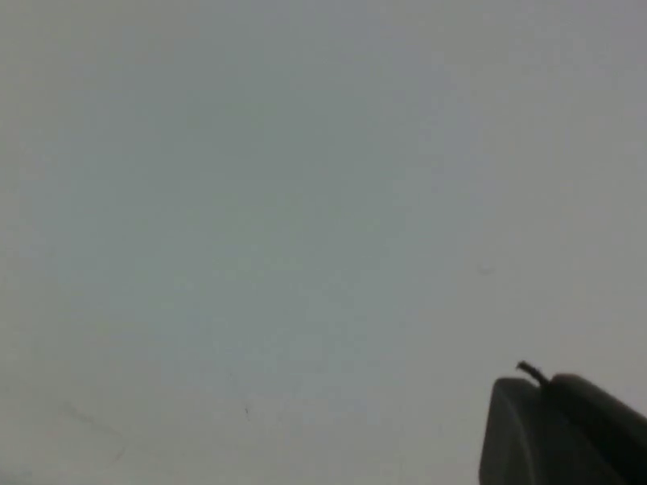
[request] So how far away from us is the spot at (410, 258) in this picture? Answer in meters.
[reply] About 0.657 meters from the camera.
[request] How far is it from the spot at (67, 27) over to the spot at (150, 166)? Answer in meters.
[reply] Estimated: 0.127 meters.
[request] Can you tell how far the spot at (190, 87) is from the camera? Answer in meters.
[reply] Roughly 0.588 meters.
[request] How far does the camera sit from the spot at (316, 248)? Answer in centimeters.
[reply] Somewhere near 64.1 centimeters.
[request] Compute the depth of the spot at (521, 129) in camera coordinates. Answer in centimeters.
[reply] Close to 64.0 centimeters.
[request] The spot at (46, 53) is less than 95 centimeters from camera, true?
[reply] Yes.
